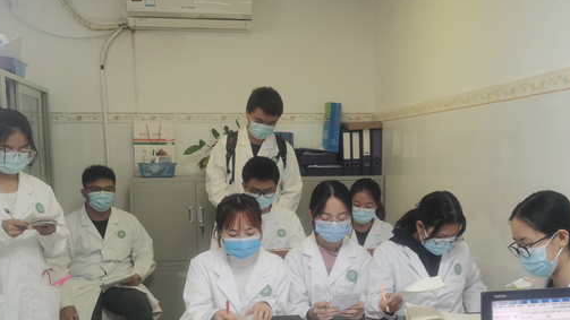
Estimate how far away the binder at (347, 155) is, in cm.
504.2
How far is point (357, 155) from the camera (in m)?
5.057
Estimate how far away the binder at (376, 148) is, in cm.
511.8
